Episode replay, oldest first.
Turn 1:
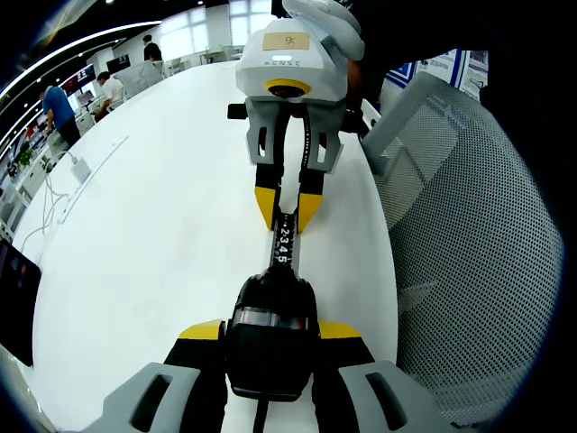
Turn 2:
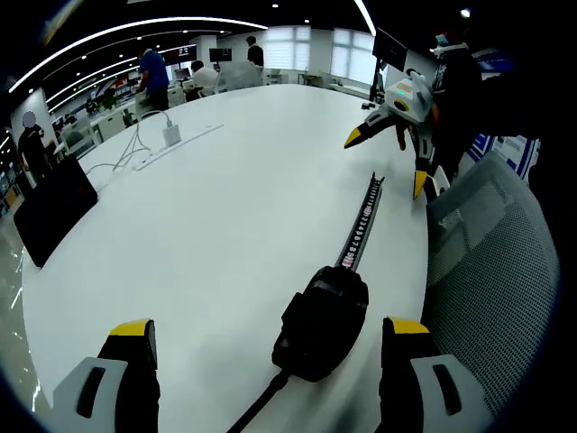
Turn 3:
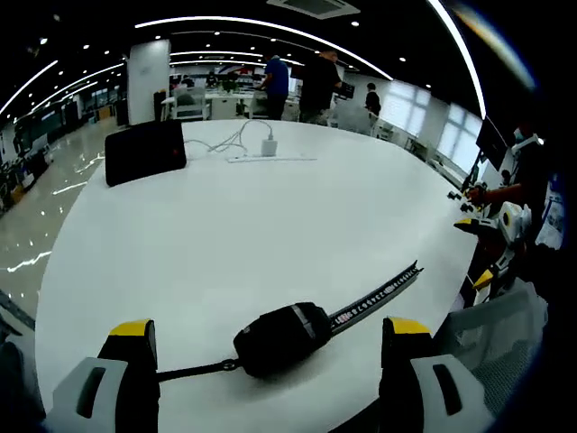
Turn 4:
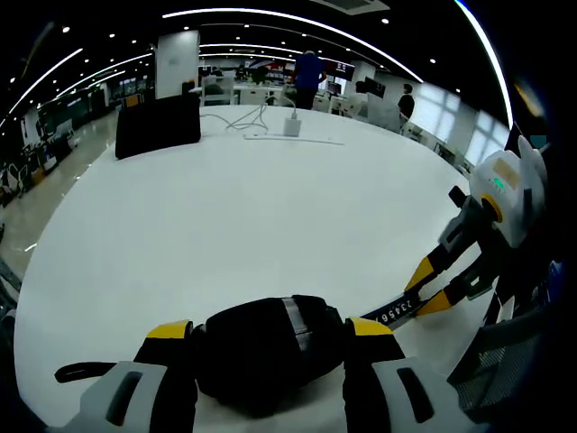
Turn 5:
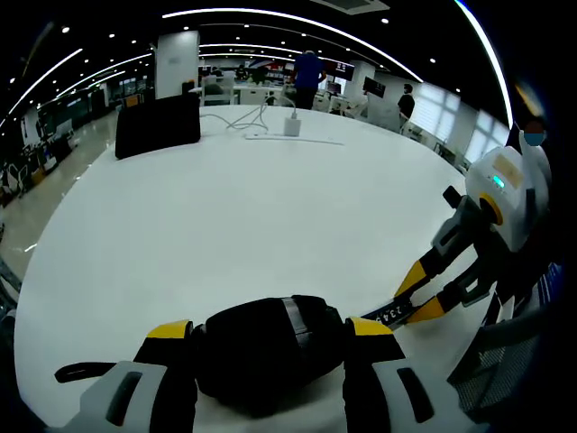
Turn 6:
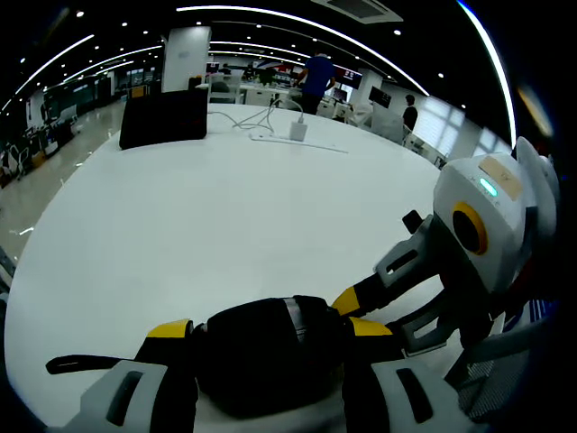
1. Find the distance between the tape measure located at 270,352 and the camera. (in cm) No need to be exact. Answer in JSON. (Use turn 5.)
{"answer_cm": 7}
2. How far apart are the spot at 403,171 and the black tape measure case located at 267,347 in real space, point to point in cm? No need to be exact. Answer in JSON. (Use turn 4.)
{"answer_cm": 60}
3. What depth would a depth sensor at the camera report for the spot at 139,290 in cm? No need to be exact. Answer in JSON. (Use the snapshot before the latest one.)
{"answer_cm": 14}
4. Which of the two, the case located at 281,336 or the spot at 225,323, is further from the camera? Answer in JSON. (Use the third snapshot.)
{"answer": "spot at 225,323"}
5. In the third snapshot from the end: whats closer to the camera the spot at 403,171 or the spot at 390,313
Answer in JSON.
{"answer": "spot at 390,313"}
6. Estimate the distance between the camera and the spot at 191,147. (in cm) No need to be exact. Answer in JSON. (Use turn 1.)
{"answer_cm": 30}
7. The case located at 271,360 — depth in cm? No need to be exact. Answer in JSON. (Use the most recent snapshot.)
{"answer_cm": 6}
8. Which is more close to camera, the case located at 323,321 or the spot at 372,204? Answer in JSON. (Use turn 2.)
{"answer": "case located at 323,321"}
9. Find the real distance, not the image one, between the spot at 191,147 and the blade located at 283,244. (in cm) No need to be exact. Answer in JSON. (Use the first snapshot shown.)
{"answer_cm": 25}
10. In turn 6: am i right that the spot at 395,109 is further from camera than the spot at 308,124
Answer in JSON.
{"answer": true}
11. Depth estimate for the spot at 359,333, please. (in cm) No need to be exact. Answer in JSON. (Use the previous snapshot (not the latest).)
{"answer_cm": 8}
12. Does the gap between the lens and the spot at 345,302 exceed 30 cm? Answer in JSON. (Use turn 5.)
{"answer": false}
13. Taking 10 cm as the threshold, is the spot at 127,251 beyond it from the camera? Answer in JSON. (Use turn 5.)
{"answer": true}
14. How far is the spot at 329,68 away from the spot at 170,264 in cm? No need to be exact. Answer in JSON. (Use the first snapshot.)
{"answer_cm": 22}
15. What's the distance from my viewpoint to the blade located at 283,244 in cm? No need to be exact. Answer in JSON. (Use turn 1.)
{"answer_cm": 19}
